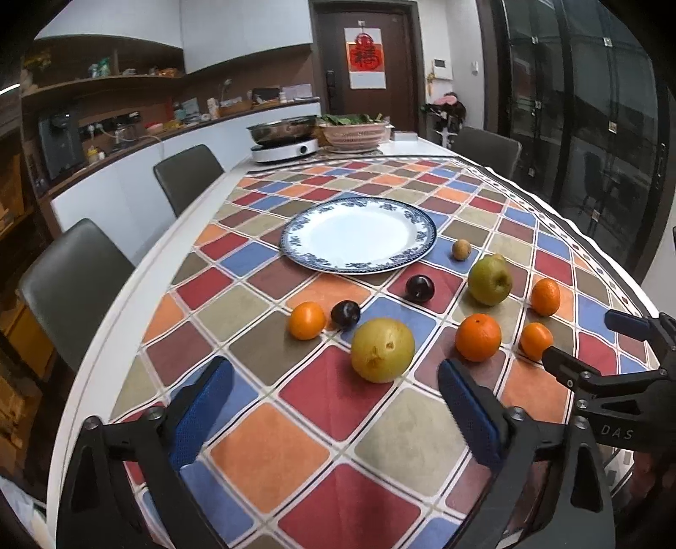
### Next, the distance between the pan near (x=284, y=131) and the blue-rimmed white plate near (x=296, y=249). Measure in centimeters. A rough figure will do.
around 64 centimeters

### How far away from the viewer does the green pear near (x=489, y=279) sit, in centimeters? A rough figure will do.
around 22 centimeters

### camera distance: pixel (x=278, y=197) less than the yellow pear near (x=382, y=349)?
no

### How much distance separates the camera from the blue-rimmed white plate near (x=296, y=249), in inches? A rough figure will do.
around 13 inches

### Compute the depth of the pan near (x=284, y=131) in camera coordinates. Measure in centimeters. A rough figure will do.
around 74 centimeters

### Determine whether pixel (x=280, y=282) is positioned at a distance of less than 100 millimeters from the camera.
no

